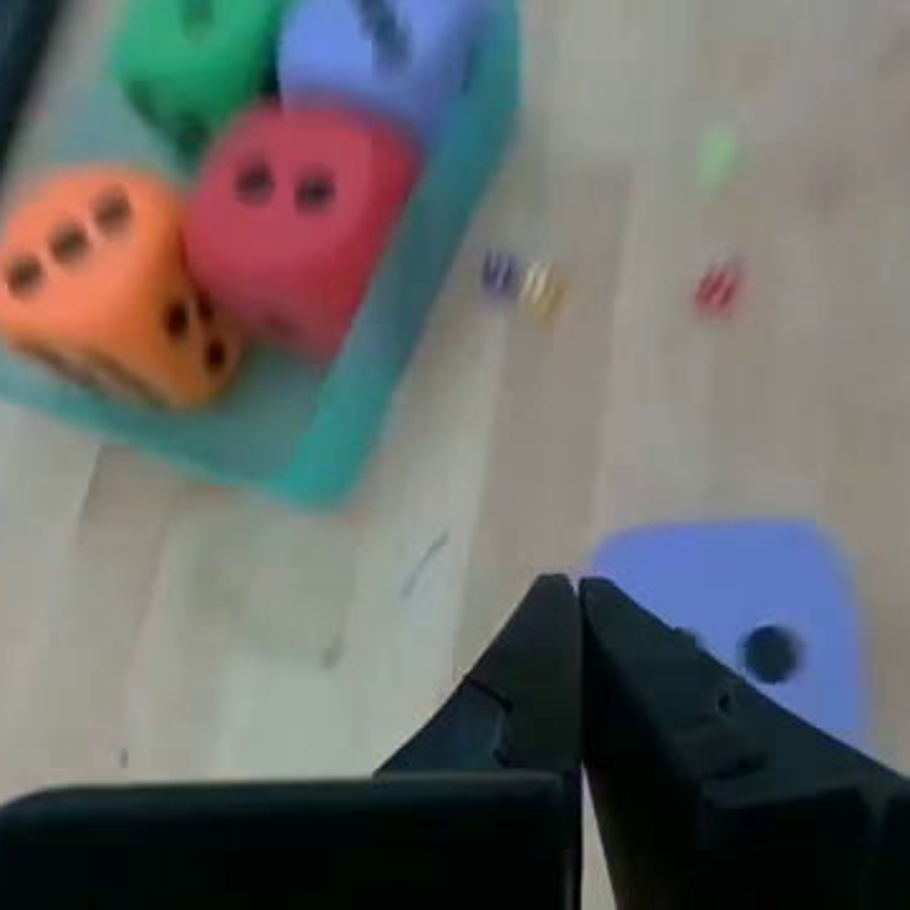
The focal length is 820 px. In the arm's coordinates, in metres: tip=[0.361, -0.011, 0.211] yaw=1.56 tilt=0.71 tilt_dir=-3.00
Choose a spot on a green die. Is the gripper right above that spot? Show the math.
Green die: at (193, 54)
Spot straight below the gripper: (605, 709)
Offset right in the image ≈ -0.150 m
Offset up in the image ≈ 0.248 m
Image right, in the arm's axes = (cos(yaw), sin(yaw)) = (cos(1.56), sin(1.56)) = (0.011, 1.000)
Image up, in the arm's axes = (-sin(yaw), cos(yaw)) = (-1.000, 0.011)
Move = offset right · image right + offset up · image up = -0.150 · (0.011, 1.000) + 0.248 · (-1.000, 0.011) = (-0.250, -0.147) m
New position = tip + move = (0.361, -0.011) + (-0.250, -0.147) = (0.111, -0.158) m
Length of the move = √((-0.250)² + (-0.147)²) = 0.290 m
Lined up (within 0.02 m)? 0.290 ≥ 0.02, so no
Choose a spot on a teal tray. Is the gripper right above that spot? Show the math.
Teal tray: at (299, 451)
Spot straight below the gripper: (605, 709)
Offset right in the image ≈ -0.103 m
Offset up in the image ≈ 0.087 m
Image right, in the arm's axes = (cos(yaw), sin(yaw)) = (cos(1.56), sin(1.56)) = (0.011, 1.000)
Image up, in the arm's axes = (-sin(yaw), cos(yaw)) = (-1.000, 0.011)
Move = offset right · image right + offset up · image up = -0.103 · (0.011, 1.000) + 0.087 · (-1.000, 0.011) = (-0.088, -0.102) m
New position = tip + move = (0.361, -0.011) + (-0.088, -0.102) = (0.273, -0.113) m
Length of the move = √((-0.088)² + (-0.102)²) = 0.135 m
Lined up (within 0.02 m)? 0.135 ≥ 0.02, so no
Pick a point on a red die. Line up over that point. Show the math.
Red die: at (309, 173)
Spot straight below the gripper: (605, 709)
Offset right in the image ≈ -0.096 m
Offset up in the image ≈ 0.183 m
Image right, in the arm's axes = (cos(yaw), sin(yaw)) = (cos(1.56), sin(1.56)) = (0.011, 1.000)
Image up, in the arm's axes = (-sin(yaw), cos(yaw)) = (-1.000, 0.011)
Move = offset right · image right + offset up · image up = -0.096 · (0.011, 1.000) + 0.183 · (-1.000, 0.011) = (-0.184, -0.094) m
New position = tip + move = (0.361, -0.011) + (-0.184, -0.094) = (0.177, -0.105) m
Length of the move = √((-0.184)² + (-0.094)²) = 0.207 m
Lined up before the move (within 0.02 m)? 0.207 ≥ 0.02, so no
